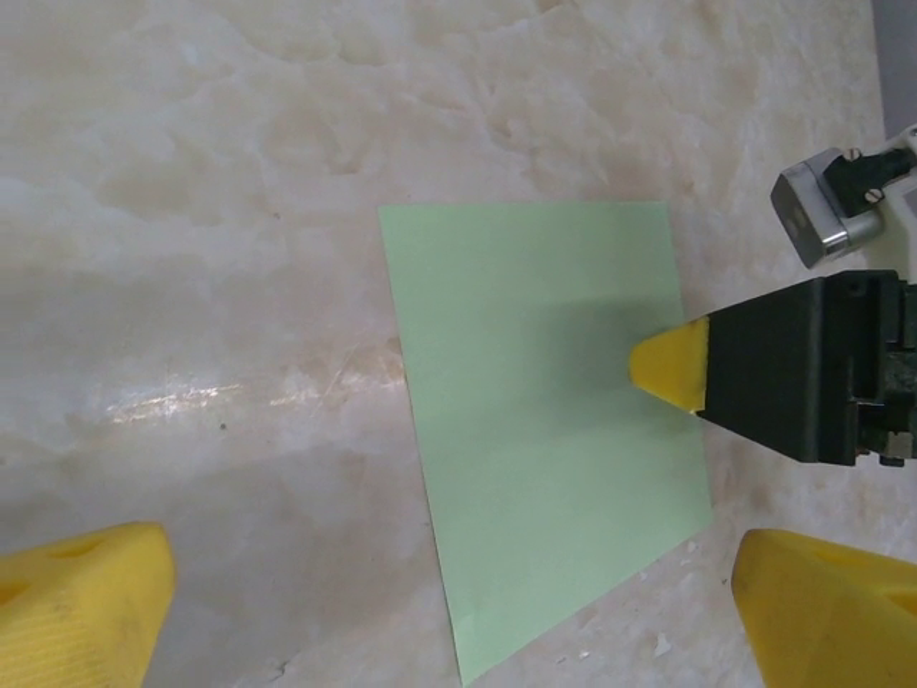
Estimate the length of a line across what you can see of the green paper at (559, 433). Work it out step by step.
True size ≈ 19.4 cm
Opposite edges: (521, 206), (588, 602)
Size in the image = √((588 - 521)² + (602 - 206)²) = 402 px
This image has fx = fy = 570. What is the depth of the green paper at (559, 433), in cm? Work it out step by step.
Depth = focal length · true size / size in the image = 570 · 19.4 / 402 = 27.5 cm
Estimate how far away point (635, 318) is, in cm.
30.9
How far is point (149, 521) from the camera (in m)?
0.167
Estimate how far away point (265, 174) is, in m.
0.194
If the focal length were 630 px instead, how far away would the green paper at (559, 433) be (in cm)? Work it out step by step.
Depth = focal length · true size / size in the image = 630 · 19.4 / 402 = 30.4 cm
